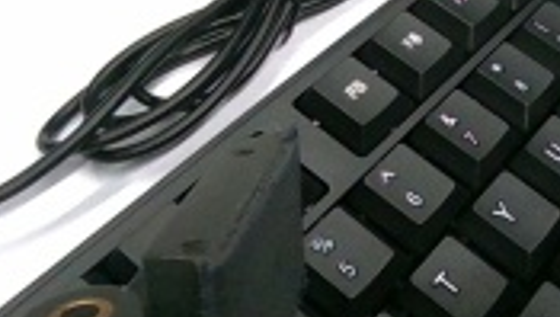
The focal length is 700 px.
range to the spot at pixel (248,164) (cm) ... 9
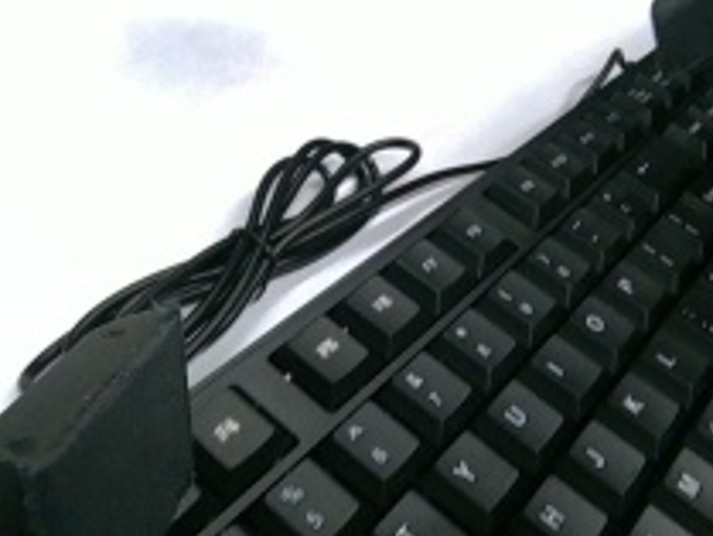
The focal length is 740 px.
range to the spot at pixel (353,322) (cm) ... 17
